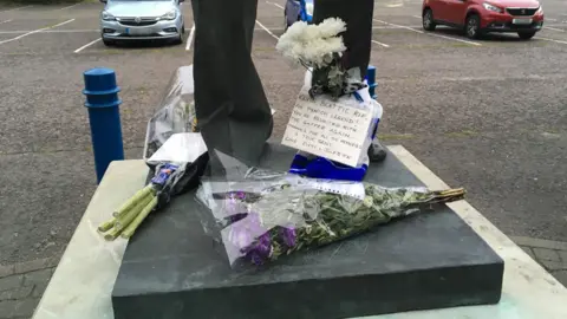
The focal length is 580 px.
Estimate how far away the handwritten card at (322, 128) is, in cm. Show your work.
Opposite edges: (288, 118), (369, 142)
Actual size: about 32.0 cm
Size in the image = sqrt((369 - 288)^2 + (142 - 118)^2) = 84 px
Distance = focal length * actual size / size in the image = 580 * 32.0 / 84 = 221.0 cm
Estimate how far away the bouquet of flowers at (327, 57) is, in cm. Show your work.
Opposite edges: (306, 22), (333, 97)
Actual size: about 28.8 cm
Size in the image = sqrt((333 - 306)^2 + (97 - 22)^2) = 80 px
Distance = focal length * actual size / size in the image = 580 * 28.8 / 80 = 208.8 cm
